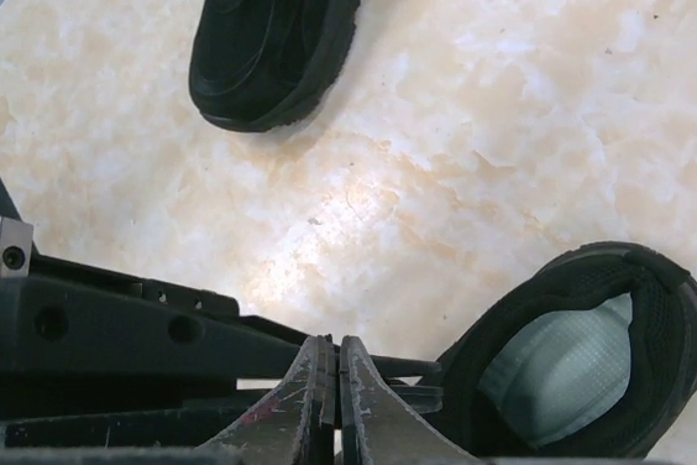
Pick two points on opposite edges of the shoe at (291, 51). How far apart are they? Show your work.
Real size ≈ 10.0 cm
Edge pixels: (193, 51), (347, 51)
Apparent size = 347 - 193 = 154 px
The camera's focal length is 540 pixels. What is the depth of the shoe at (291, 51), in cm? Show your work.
Depth = focal length · real size / apparent size = 540 · 10.0 / 154 = 35.1 cm
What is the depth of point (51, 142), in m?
0.460
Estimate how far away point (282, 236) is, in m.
0.364
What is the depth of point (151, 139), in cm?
41.9
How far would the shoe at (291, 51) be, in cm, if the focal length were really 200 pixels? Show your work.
Depth = focal length · real size / apparent size = 200 · 10.0 / 154 = 13.0 cm
